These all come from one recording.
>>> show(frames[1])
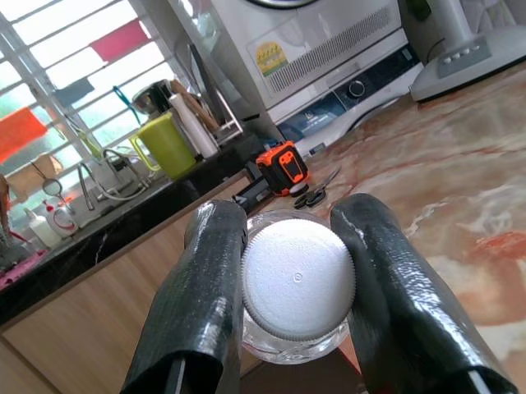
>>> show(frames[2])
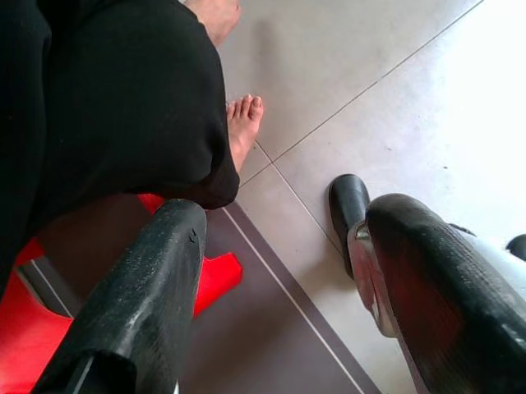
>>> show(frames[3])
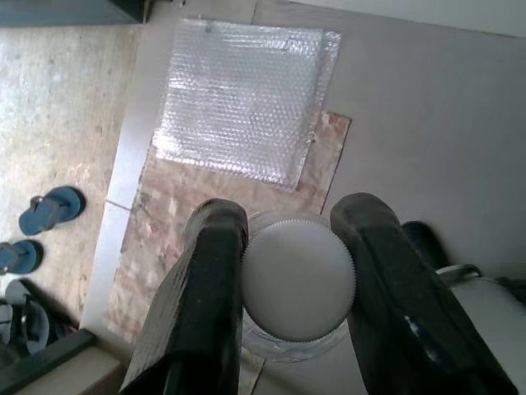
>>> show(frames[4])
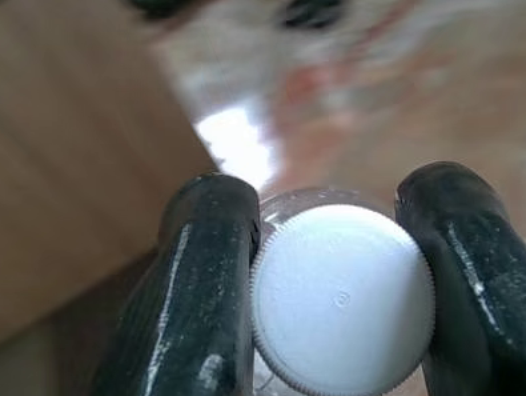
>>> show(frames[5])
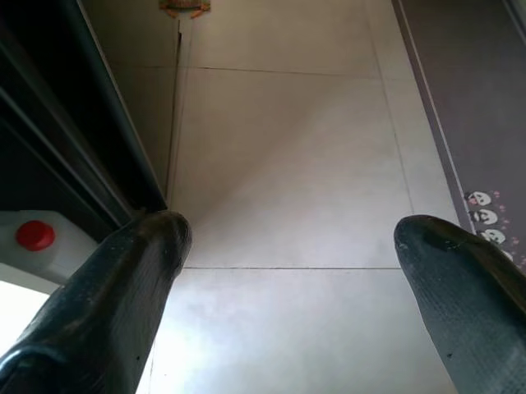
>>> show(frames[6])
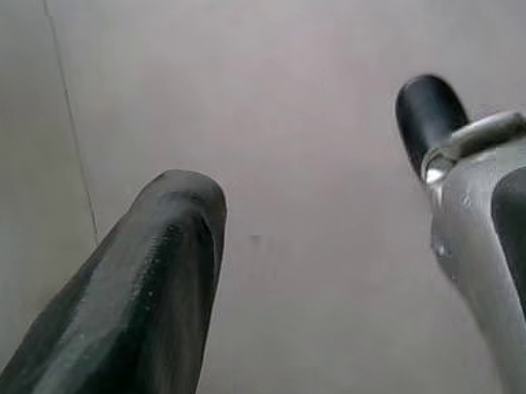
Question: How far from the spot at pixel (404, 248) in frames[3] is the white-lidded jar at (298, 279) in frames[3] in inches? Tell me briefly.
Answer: Around 0.9in, point to point.

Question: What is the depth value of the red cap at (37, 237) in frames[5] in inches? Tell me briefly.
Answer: 17.3in, roughly.

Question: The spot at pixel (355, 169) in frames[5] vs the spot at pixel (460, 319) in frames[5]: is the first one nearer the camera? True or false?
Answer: false

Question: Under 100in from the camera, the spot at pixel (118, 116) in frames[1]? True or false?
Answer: true

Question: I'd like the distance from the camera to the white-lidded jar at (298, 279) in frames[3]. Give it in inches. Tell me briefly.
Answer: The camera is 3.0in from the white-lidded jar at (298, 279) in frames[3].

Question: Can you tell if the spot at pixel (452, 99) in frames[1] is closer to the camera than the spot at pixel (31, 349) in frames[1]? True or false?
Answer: true

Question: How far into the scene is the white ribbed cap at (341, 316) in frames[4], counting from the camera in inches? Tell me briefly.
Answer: Its depth is about 3.1in.

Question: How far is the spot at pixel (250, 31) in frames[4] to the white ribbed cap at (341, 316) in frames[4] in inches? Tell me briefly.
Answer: Around 17.2in.

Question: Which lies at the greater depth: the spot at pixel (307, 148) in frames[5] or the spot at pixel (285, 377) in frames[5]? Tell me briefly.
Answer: Probably the spot at pixel (307, 148) in frames[5].

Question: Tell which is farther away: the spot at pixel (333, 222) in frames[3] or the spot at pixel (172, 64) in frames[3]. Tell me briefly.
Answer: The spot at pixel (172, 64) in frames[3], it's more distant.

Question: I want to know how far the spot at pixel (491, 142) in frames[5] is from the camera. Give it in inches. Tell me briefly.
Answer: It's 37.2in away.

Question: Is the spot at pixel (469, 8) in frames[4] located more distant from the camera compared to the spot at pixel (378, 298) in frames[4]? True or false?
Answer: true

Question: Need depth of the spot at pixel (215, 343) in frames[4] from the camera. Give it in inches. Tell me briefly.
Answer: About 2.3in from the camera.

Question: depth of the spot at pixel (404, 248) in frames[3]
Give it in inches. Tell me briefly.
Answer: The camera is 2.7in from the spot at pixel (404, 248) in frames[3].

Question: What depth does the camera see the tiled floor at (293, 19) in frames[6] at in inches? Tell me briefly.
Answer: About 23.7in.

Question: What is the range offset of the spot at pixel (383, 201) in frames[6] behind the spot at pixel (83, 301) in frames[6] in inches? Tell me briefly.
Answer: The spot at pixel (383, 201) in frames[6] is 21.4in farther back.

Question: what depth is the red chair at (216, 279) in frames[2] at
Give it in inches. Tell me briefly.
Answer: 23.0in from the camera.

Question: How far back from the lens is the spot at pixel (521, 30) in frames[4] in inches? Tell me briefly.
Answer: Around 13.3in.

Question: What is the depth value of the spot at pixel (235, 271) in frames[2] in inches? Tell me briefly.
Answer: Roughly 25.3in from the viewpoint.

